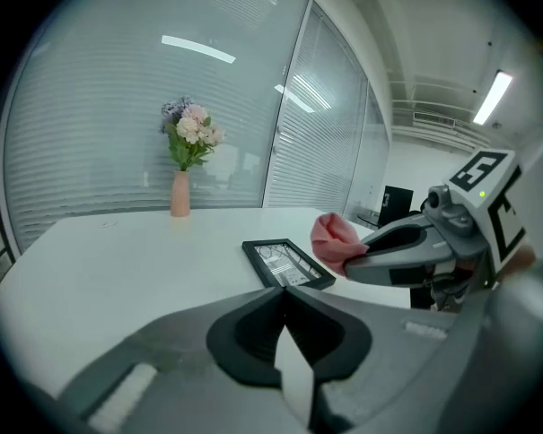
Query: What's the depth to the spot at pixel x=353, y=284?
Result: 21cm.
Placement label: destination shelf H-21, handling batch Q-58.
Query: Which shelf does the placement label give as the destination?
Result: The destination shelf is H-21.
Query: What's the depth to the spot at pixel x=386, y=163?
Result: 230cm.
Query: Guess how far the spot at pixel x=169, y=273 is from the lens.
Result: 16cm.
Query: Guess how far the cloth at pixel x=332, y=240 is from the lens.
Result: 13cm.
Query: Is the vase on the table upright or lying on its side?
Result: The vase is standing upright.
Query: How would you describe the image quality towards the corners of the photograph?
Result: Dark, with strong vignetting.
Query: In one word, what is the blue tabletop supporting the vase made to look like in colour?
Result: White
